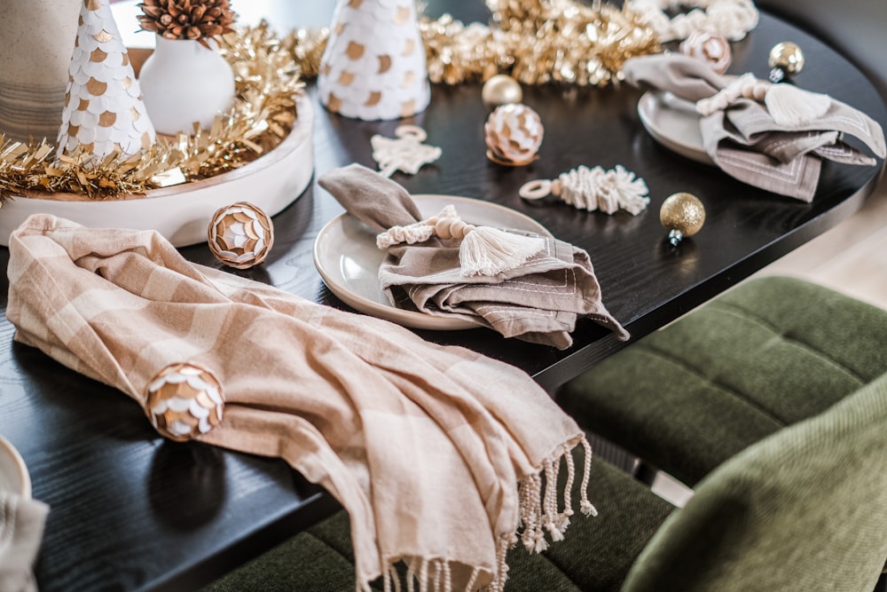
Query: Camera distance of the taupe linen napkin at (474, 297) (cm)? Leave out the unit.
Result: 122.7
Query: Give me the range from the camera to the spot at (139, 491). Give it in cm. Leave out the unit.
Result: 107.0
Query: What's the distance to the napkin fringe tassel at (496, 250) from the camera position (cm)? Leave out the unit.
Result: 124.7
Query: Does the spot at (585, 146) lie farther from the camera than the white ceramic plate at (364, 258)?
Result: Yes
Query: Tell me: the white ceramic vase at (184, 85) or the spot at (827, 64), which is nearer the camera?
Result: white ceramic vase at (184, 85)
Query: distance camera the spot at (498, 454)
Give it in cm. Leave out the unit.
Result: 110.7
